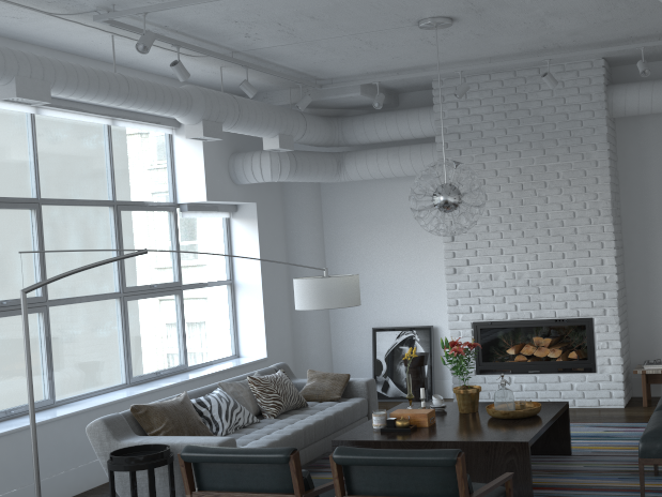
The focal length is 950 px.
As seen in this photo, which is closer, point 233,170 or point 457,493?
point 457,493

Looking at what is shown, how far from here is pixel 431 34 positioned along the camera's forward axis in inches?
285

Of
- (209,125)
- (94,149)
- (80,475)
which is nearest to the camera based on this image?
(80,475)

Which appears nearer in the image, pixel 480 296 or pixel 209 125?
pixel 209 125

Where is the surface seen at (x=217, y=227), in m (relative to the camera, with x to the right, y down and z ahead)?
(-5.22, -0.96, 44.53)

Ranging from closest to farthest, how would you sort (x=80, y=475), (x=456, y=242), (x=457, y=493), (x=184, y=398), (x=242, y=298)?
(x=457, y=493)
(x=184, y=398)
(x=80, y=475)
(x=456, y=242)
(x=242, y=298)

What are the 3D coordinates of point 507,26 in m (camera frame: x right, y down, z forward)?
(1.33, -1.67, 7.08)

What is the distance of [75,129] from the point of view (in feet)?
85.5

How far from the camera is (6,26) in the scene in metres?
6.35

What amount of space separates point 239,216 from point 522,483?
16.3 ft

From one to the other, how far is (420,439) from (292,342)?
14.5 ft

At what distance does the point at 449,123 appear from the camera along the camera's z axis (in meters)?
9.15

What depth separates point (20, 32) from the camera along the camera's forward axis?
21.5 feet

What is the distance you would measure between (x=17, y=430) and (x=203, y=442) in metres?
1.51

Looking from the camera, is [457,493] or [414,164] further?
[414,164]

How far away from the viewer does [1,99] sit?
578 cm

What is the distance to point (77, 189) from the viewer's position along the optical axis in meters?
25.8

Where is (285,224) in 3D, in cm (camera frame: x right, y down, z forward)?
(-49, -26, 1025)

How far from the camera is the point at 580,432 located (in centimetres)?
761

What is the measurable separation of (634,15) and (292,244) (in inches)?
180

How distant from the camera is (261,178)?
9186 mm

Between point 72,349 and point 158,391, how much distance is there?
17858 mm

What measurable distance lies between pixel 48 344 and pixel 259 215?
300 centimetres
